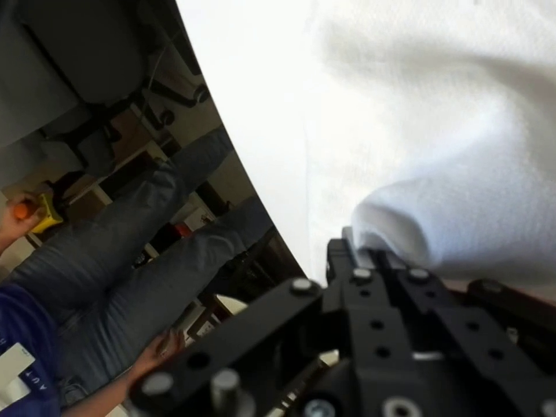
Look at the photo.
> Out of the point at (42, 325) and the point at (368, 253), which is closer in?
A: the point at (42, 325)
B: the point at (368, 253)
B
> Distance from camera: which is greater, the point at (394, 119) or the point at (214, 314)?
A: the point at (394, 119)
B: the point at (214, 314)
B
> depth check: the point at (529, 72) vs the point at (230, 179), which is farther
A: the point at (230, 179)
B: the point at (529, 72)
A
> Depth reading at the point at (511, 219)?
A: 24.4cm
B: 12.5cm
B
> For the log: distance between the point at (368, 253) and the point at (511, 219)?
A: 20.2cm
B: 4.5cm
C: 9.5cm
B
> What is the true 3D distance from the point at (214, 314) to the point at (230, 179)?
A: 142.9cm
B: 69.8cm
B
